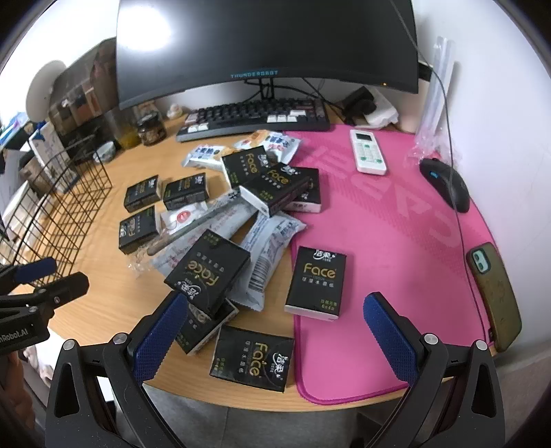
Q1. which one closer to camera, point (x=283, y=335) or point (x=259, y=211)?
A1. Point (x=283, y=335).

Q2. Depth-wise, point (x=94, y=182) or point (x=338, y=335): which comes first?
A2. Point (x=338, y=335).

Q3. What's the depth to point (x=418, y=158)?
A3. 0.293 m.

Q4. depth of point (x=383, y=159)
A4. 0.302 m.

